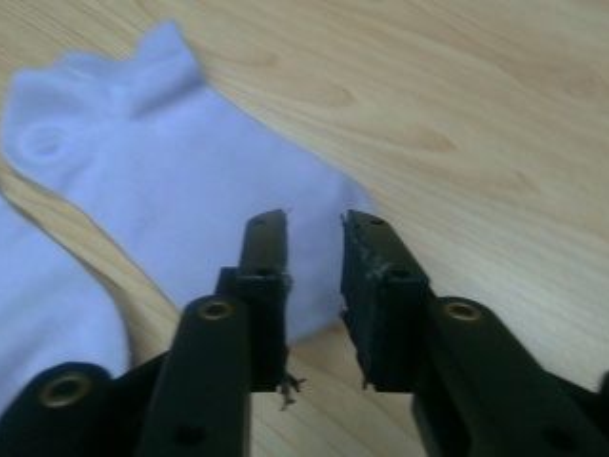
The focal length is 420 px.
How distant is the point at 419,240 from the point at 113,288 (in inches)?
4.96

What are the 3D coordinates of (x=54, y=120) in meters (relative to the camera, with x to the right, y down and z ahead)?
(-0.118, -0.051, 0.185)

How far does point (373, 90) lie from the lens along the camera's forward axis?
0.645 ft

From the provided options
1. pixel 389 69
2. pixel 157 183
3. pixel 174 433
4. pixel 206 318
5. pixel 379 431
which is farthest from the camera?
pixel 389 69

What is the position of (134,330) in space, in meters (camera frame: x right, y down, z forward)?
(-0.067, 0.040, 0.157)

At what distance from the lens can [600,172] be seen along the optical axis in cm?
18.4

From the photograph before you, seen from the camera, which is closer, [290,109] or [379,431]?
[379,431]

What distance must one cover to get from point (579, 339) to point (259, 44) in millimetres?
187

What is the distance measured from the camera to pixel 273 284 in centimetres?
7.5

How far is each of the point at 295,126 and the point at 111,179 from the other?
8.6 centimetres

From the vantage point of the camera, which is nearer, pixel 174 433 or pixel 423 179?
pixel 174 433

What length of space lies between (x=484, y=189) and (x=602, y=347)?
7.2cm

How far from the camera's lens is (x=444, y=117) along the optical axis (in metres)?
0.19

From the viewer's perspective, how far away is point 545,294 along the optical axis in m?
0.17

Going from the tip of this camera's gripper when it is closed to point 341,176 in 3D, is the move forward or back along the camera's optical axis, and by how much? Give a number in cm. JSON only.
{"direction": "forward", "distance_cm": 6.7}

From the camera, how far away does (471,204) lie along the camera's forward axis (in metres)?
0.18

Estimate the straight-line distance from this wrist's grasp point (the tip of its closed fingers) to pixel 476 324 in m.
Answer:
0.05

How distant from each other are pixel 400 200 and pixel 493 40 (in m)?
0.10

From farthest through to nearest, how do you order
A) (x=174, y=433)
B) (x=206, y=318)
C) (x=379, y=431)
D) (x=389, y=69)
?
(x=389, y=69) → (x=379, y=431) → (x=206, y=318) → (x=174, y=433)

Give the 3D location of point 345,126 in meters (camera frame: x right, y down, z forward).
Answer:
(0.018, -0.046, 0.189)

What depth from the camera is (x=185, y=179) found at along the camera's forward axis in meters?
0.18

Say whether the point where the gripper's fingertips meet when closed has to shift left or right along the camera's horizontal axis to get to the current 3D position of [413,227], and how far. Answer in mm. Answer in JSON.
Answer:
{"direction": "right", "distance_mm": 44}

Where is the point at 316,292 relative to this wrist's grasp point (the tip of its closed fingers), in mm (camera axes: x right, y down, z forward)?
(4, 18, 44)

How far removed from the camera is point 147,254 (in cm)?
16.7

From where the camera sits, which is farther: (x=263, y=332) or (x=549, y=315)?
(x=549, y=315)

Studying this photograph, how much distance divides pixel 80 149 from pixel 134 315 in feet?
0.27

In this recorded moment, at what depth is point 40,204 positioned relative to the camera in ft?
0.57
